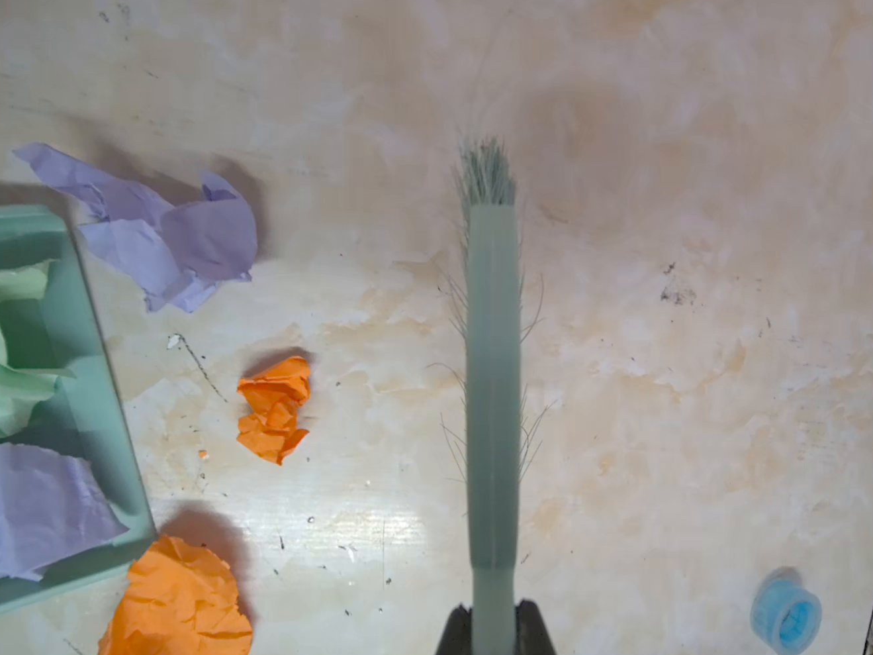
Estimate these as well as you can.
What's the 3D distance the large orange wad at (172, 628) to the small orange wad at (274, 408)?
Looks like 10.5 centimeters.

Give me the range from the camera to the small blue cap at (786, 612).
Around 32.9 centimeters.

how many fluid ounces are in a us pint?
16 fluid ounces

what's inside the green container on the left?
there are pale green and lavender crumpled pieces in it.

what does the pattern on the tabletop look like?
it has a blotchy, marble-like pattern in cream and light tan with some dark specks.

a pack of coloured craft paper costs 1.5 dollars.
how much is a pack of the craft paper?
a pack costs 1.5 dollars.

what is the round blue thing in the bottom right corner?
cap

